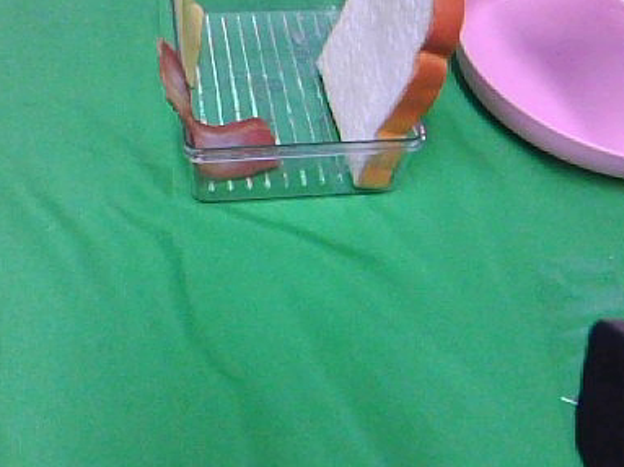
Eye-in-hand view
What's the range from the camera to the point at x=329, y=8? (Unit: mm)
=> 575
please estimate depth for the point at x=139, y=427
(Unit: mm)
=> 376
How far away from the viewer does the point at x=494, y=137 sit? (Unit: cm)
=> 51.9
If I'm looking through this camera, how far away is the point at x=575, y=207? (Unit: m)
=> 0.492
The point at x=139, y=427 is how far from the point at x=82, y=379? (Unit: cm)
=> 3.7
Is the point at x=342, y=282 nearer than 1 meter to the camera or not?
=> yes
